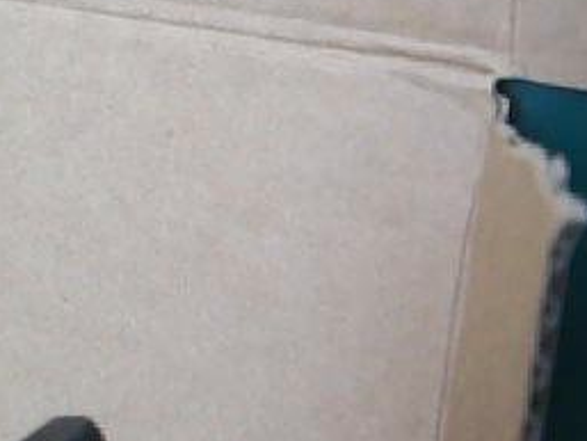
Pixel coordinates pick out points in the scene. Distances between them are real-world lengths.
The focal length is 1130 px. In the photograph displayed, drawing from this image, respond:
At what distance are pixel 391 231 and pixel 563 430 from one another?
4.2 cm

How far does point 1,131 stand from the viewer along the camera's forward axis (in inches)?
8.60

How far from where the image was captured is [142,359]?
0.707 feet

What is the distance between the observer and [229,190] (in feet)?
0.637

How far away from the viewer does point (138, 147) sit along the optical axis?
202 mm

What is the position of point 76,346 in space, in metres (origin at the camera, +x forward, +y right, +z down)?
(0.224, -0.041, 0.024)

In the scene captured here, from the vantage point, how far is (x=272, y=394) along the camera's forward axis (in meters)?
0.201

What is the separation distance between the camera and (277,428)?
20.3cm

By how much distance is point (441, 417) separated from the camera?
184 mm

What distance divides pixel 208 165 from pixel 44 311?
5.2 cm

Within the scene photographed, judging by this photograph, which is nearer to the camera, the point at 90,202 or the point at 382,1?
the point at 382,1

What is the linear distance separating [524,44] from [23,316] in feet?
0.387

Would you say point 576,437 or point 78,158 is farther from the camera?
point 78,158

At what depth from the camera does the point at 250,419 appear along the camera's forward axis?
206mm

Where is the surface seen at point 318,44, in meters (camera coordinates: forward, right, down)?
(0.177, 0.004, -0.028)

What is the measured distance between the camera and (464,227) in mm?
172

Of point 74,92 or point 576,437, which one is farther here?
point 74,92

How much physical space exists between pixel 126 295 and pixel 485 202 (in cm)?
7.6

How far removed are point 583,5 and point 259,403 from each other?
0.304 feet

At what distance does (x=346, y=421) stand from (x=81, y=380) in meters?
0.058

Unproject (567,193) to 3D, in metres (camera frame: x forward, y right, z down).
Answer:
(0.160, 0.039, -0.004)
